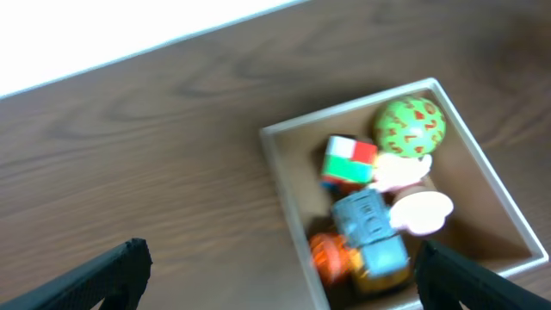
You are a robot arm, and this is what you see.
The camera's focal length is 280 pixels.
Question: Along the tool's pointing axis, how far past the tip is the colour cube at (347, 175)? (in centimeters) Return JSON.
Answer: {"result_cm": 19.6}

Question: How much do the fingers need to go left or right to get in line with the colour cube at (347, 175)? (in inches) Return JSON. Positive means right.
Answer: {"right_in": 3.0}

